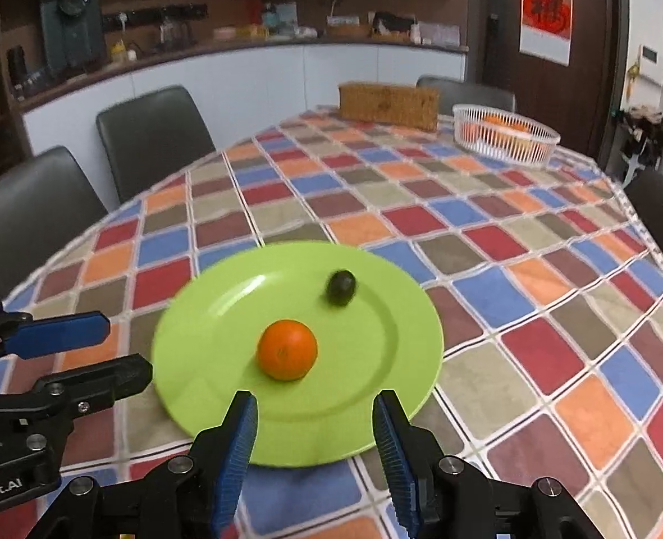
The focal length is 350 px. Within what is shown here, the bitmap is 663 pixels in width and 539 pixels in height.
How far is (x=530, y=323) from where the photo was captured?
278 mm

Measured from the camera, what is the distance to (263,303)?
29.3cm

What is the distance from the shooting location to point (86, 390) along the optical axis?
99 millimetres

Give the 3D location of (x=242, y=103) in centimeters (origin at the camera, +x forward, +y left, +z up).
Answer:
(136.8, 37.9, 73.9)

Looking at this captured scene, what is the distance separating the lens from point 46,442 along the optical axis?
0.229 ft

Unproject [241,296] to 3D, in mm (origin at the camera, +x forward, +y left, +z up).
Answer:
(298, 80, -23)

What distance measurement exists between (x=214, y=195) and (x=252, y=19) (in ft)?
6.599

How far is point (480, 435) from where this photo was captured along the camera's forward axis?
0.197 meters

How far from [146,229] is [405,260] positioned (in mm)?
335

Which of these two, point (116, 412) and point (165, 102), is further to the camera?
point (165, 102)

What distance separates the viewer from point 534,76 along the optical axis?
1633 millimetres

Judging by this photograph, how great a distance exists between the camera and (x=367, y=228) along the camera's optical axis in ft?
1.311

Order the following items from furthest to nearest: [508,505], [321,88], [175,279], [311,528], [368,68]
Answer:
[321,88] > [368,68] > [175,279] > [311,528] > [508,505]

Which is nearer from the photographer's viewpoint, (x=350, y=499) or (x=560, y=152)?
(x=350, y=499)

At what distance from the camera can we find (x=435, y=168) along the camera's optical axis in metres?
0.572

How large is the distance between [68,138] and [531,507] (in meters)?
1.106

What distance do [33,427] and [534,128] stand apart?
96.7cm

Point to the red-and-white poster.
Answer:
(547, 14)
